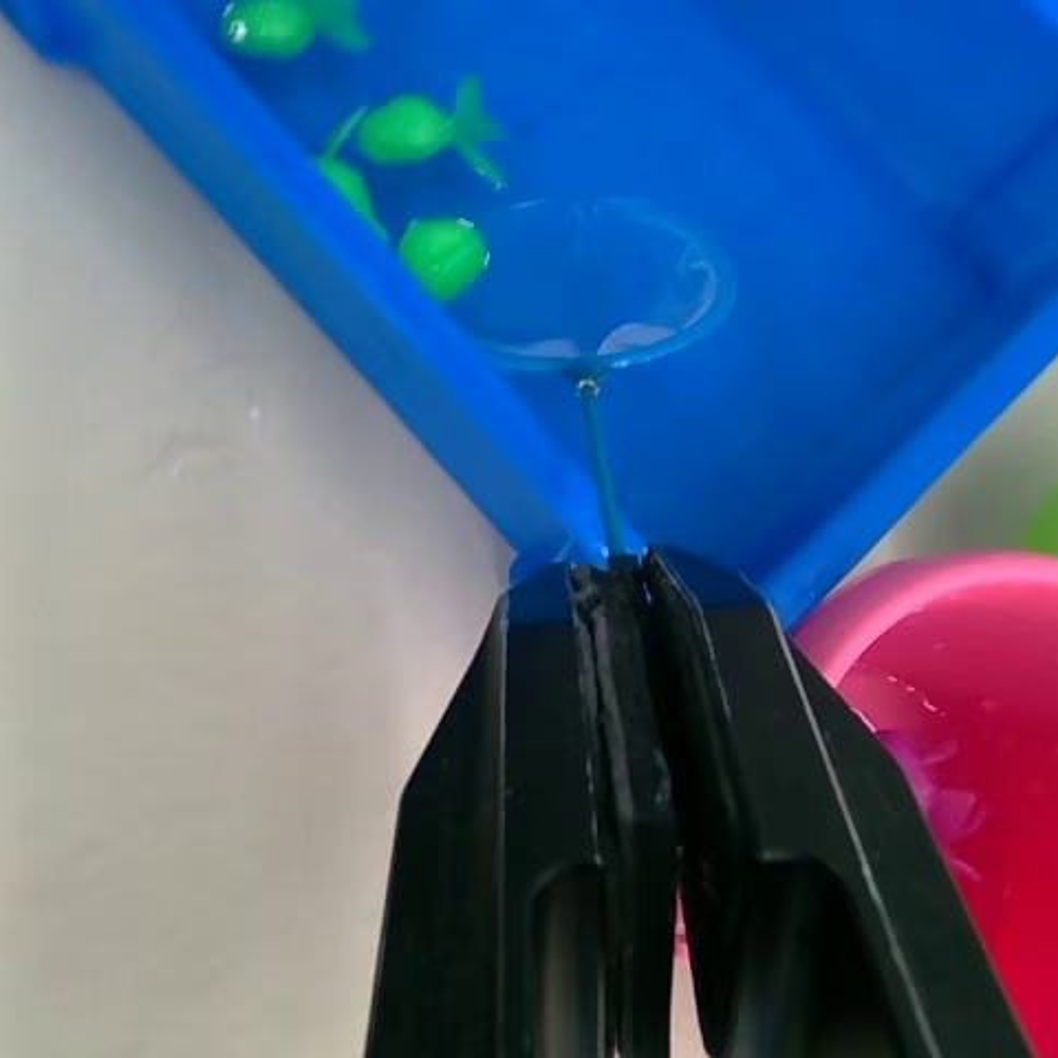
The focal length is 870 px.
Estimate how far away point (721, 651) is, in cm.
6.8
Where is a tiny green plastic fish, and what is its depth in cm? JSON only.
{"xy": [408, 131], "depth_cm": 21.9}
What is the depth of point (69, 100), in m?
0.225
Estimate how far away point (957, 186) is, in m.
0.260
